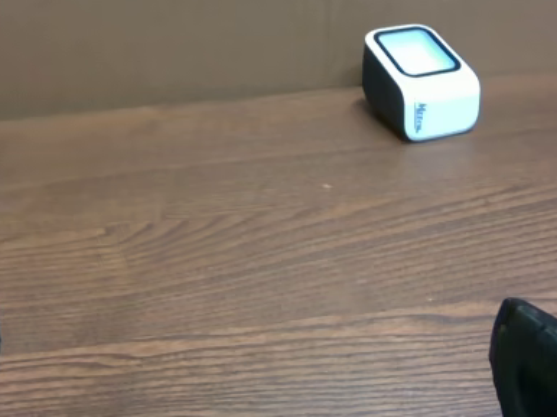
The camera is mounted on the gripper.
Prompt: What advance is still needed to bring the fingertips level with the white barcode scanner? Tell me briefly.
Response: 0.392 m ahead.

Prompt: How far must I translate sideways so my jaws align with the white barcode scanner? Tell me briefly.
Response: Estimate: 0.185 m right.

